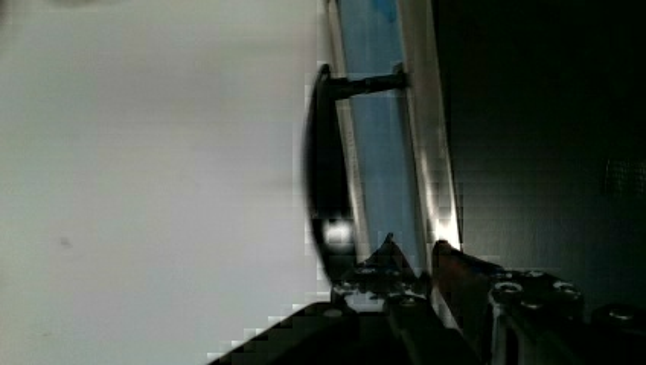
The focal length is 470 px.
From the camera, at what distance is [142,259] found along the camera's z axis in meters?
0.433

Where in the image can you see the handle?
(323, 189)

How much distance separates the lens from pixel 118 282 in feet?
1.425

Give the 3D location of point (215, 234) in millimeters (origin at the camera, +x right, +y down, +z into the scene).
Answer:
(-105, 53, 430)

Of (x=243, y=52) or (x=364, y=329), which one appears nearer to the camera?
(x=364, y=329)

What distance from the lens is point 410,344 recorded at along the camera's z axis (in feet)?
0.284

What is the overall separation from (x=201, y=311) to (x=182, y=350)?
0.040 metres

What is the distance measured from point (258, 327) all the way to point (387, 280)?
324 millimetres

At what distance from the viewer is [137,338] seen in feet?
1.421

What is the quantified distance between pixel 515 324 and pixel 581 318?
17 mm

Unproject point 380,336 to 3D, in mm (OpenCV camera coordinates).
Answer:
(11, 36, 108)

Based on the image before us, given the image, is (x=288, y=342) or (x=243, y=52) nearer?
(x=288, y=342)

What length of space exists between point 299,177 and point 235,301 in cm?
12.8

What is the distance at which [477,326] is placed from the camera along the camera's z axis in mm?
125

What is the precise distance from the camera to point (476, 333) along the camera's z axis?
0.125 m

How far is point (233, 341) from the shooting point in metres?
0.425

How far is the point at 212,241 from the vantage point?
43.0cm
